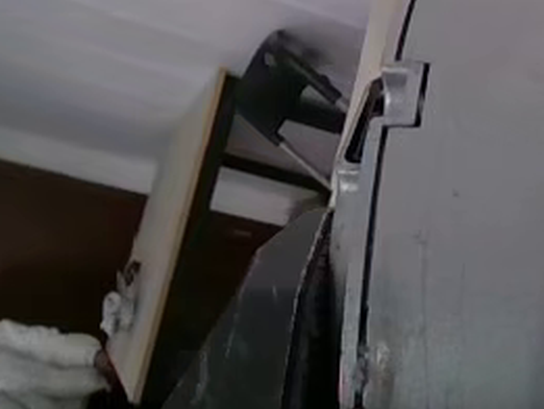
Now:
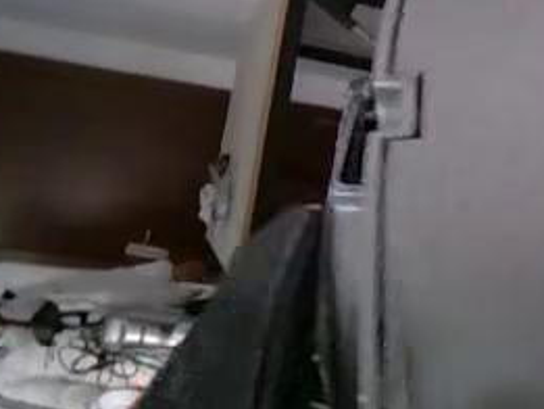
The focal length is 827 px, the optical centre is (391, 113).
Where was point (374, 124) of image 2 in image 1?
on the gripper
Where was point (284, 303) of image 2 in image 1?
on the gripper
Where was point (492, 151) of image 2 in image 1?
moved
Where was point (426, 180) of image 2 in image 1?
moved
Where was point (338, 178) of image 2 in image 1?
on the gripper
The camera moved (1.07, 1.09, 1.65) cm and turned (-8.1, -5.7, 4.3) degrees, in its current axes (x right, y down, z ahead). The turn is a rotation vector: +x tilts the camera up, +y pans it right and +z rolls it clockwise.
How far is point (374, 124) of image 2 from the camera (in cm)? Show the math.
In image 1: it moves with the camera, so can't triangulate
Depth by eye: about 8.3 cm
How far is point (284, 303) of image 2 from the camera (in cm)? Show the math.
In image 1: it moves with the camera, so can't triangulate
Depth by eye: about 7.9 cm
